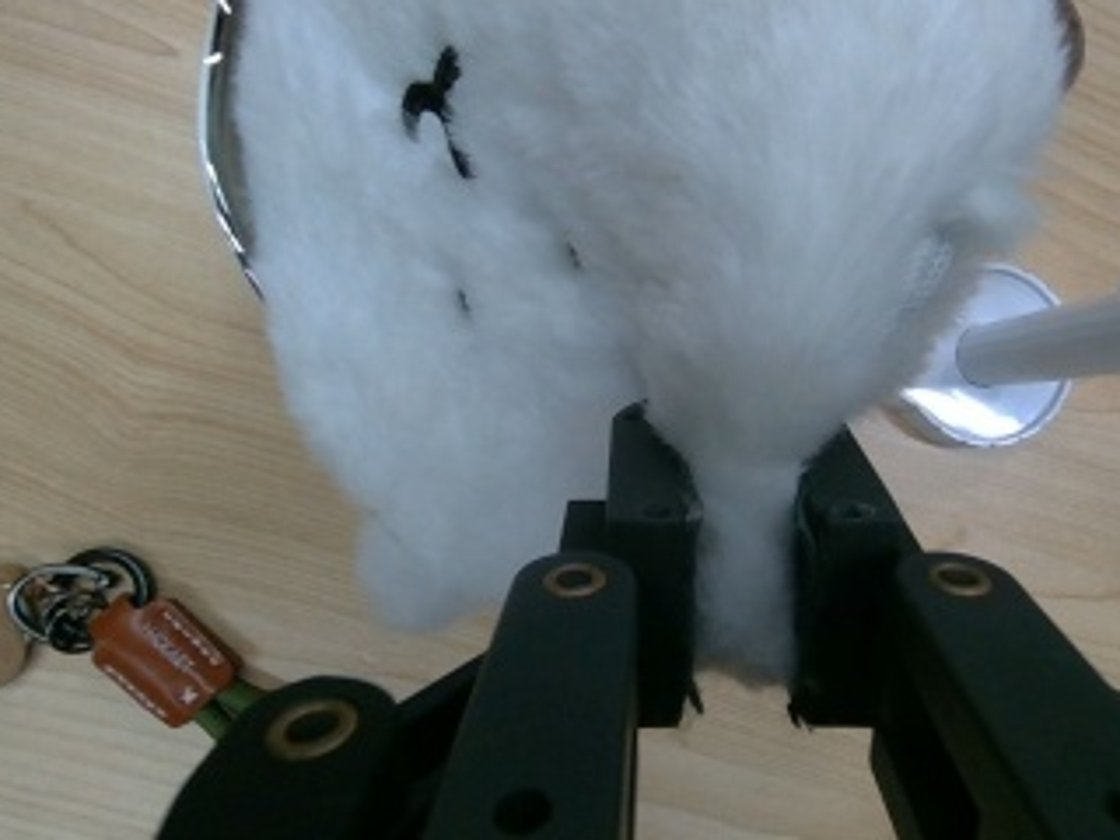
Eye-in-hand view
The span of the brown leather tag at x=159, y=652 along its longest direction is 4 centimetres.
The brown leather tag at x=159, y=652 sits 21 centimetres from the camera.
